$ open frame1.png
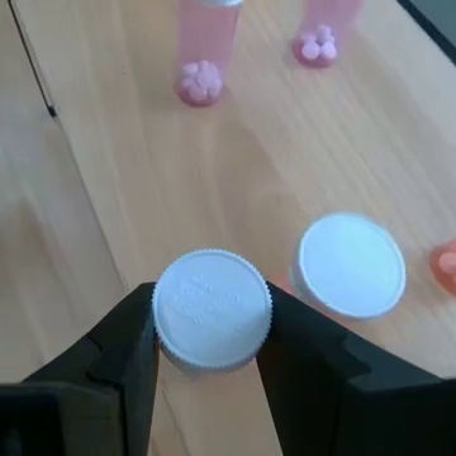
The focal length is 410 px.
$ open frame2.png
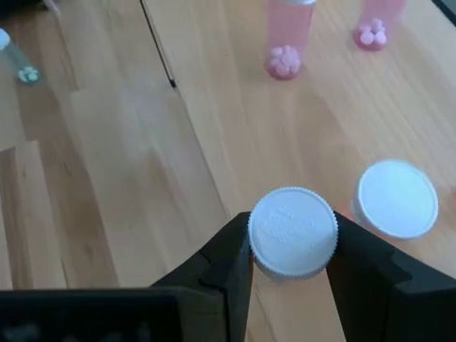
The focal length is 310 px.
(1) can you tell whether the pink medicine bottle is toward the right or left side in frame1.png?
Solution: right
